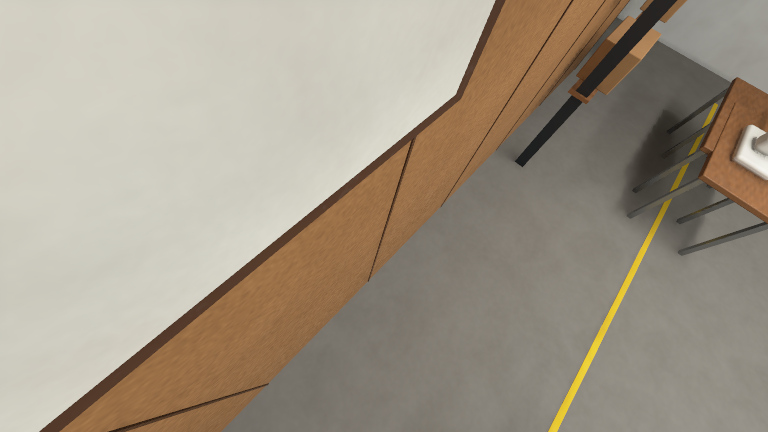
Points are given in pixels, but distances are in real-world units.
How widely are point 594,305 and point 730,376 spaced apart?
1170mm

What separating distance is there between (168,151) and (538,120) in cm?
393.9

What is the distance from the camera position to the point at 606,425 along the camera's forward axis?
2.200 meters

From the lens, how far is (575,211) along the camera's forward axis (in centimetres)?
299.3

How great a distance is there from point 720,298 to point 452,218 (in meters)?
2.564

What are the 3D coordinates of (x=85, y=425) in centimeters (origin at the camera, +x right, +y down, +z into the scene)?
(-46.2, 32.4, 46.7)

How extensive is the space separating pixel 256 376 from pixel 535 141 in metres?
2.885

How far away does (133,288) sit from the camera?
0.984ft

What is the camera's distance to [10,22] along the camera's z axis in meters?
0.130

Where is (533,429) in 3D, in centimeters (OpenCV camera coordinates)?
(105.7, 150.9, 213.2)

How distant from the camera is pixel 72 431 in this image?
1.476ft

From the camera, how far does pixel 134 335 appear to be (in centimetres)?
35.6

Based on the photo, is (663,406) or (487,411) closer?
(487,411)

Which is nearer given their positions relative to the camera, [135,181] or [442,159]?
[135,181]

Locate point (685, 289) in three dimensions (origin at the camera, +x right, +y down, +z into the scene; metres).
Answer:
(2.764, 0.674, 2.766)

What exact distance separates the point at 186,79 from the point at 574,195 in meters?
3.549

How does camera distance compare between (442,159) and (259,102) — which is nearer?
(259,102)

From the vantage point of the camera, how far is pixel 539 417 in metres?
2.169

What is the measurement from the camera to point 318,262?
0.833 meters

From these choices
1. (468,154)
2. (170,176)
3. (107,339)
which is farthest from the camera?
(468,154)

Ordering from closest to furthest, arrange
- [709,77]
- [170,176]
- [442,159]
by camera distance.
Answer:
[170,176]
[442,159]
[709,77]

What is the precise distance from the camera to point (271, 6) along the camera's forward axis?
0.696 ft

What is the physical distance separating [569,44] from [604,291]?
6.883 ft
